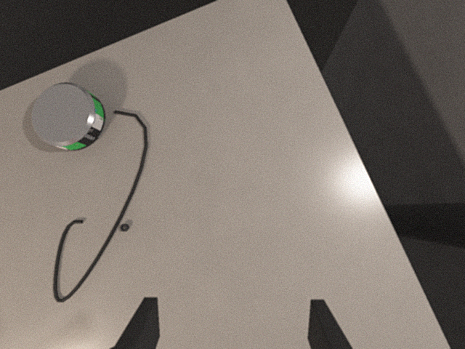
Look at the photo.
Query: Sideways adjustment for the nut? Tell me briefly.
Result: Approximately 14.7 cm to the left.
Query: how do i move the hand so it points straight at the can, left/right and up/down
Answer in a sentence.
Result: 21.0 cm to the left and 8.0 cm up should do it.
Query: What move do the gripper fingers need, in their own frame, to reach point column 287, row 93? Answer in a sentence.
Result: Travel 7.0 cm to the right, 11.0 cm up and 28.0 cm forward.
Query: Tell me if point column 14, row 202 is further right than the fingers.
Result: No.
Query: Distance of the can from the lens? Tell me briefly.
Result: Roughly 34.5 cm.
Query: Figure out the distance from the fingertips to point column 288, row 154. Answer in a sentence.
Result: The gap is 26.3 cm.
